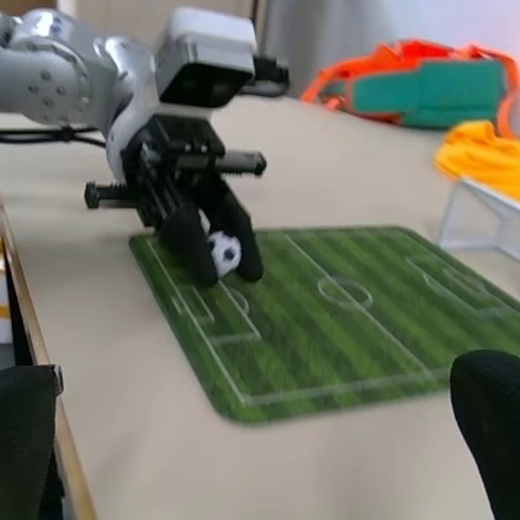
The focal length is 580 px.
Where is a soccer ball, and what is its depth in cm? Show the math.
Location: (226, 248)
Edge pixels: (221, 232), (232, 270)
Apparent size = sqrt((232 - 221)^2 + (270 - 232)^2) = 40 px
Actual size: about 2.2 cm
Distance = focal length * actual size / apparent size = 580 * 2.2 / 40 = 31.9 cm
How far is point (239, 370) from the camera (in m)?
0.28
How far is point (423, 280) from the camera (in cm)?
40.0
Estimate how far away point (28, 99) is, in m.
0.37
